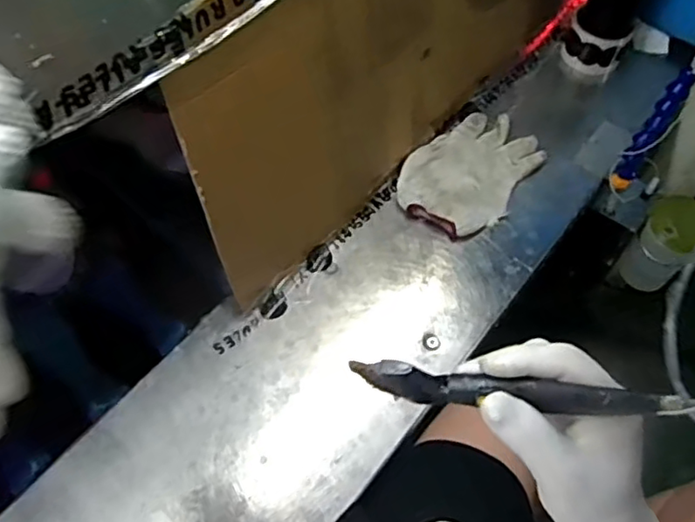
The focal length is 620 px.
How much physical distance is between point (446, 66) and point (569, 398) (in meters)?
0.505

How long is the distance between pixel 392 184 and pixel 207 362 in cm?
29.6

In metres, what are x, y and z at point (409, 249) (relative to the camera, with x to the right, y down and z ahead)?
(0.070, -0.013, 0.704)

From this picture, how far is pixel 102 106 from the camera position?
37.3 centimetres

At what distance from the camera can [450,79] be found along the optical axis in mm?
742

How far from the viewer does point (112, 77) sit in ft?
1.244

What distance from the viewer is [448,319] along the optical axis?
2.143 ft

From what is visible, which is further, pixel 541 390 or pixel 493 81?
pixel 493 81

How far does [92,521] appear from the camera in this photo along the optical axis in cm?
55.6

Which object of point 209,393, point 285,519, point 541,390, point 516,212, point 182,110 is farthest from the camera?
point 516,212

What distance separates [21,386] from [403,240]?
493 millimetres

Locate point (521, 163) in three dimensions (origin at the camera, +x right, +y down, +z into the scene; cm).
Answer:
(20.9, -11.7, 74.4)

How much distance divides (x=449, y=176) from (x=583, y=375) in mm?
462

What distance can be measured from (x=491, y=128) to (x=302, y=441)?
0.449 meters

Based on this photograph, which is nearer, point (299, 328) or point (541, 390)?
point (541, 390)

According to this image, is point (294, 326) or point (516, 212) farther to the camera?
point (516, 212)

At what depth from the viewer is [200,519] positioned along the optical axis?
554 mm

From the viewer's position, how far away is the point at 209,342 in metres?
0.644

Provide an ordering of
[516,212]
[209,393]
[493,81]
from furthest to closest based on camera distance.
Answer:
[493,81] > [516,212] > [209,393]

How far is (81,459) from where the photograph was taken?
0.586 m

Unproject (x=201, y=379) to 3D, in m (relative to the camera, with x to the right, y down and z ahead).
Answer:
(-0.144, 0.117, 0.623)

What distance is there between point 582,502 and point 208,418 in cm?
39.1

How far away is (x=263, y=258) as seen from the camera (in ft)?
2.077
